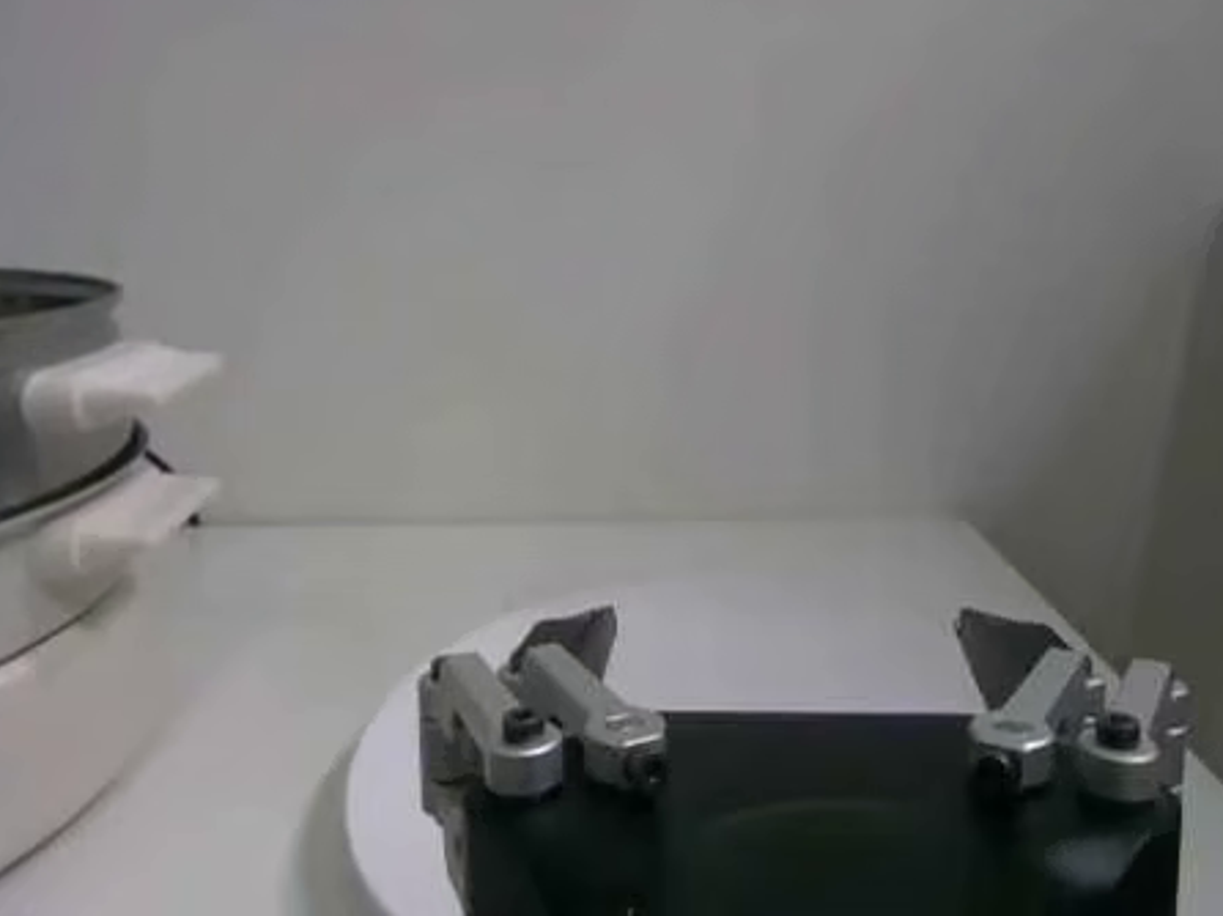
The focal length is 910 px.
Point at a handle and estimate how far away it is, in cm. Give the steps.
Location: (94, 390)
Edge pixels: (24, 414), (207, 354)
Apparent size = sqrt((207 - 24)^2 + (414 - 354)^2) = 193 px
Physical size ≈ 7.6 cm
Depth = focal length * physical size / apparent size = 910 * 7.6 / 193 = 35.8 cm
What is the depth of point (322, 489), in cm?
68.6
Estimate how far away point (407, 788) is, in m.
0.382
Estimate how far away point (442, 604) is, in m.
0.576
